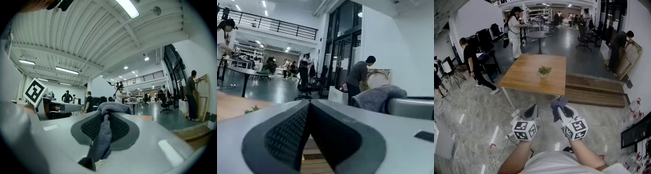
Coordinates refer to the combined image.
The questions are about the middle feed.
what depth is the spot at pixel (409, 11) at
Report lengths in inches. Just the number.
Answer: 74.8
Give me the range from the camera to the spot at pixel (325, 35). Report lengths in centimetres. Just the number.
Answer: 586.4
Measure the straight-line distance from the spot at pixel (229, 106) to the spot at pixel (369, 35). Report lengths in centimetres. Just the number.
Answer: 343.5
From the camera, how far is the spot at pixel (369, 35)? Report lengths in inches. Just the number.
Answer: 120.7
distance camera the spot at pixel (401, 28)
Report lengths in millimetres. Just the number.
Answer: 2173
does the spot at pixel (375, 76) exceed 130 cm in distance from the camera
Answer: yes
